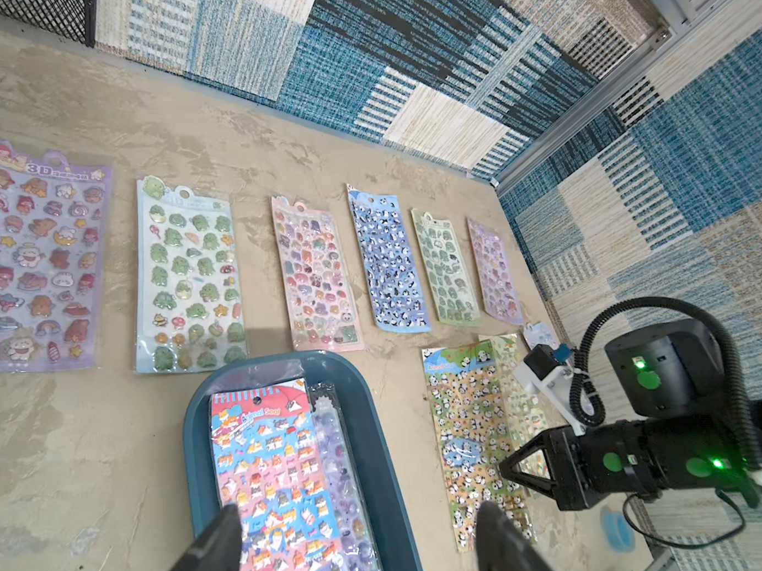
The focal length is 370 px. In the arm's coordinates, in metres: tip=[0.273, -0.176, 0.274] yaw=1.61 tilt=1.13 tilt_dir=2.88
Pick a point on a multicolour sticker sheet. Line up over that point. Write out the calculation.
Multicolour sticker sheet: pixel (16, 315)
Spot straight below the gripper: (181, 547)
Offset right in the picture: about -0.153 m
Offset up in the picture: about 0.139 m
Picture right, in the arm's axes = (cos(yaw), sin(yaw)) = (cos(1.61), sin(1.61)) = (-0.039, 0.999)
Picture up, in the arm's axes = (-sin(yaw), cos(yaw)) = (-0.999, -0.039)
Move = offset right * picture right + offset up * picture up = -0.153 * (-0.039, 0.999) + 0.139 * (-0.999, -0.039) = (-0.133, -0.158) m
Goal = tip + move = (0.273, -0.176) + (-0.133, -0.158) = (0.140, -0.334) m
Distance to move = sqrt((-0.133)^2 + (-0.158)^2) = 0.207 m
Lined up before moving (within 0.02 m)? 0.207 >= 0.02, so no
